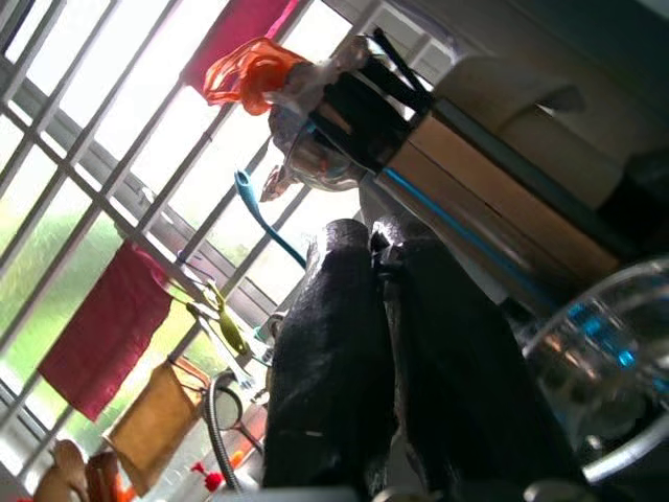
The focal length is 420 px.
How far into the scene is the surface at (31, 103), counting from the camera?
80.6 centimeters

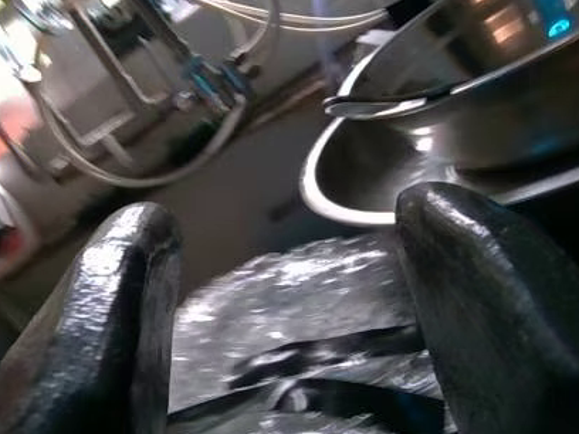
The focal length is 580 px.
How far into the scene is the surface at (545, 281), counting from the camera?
6.7 centimeters

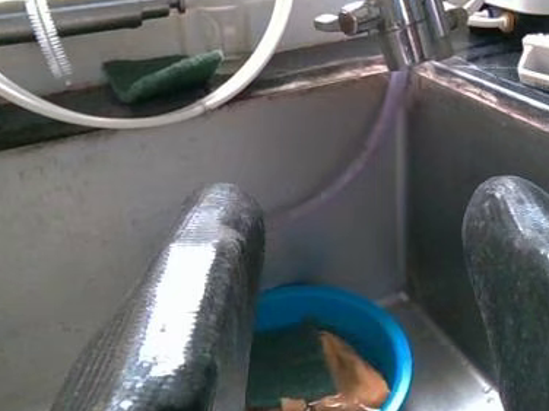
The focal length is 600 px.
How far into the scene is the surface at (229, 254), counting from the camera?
7.3 centimeters

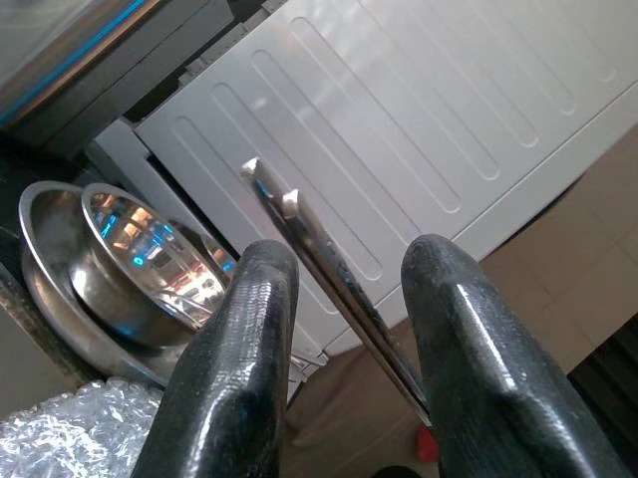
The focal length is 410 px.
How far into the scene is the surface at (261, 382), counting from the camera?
5.8 centimeters

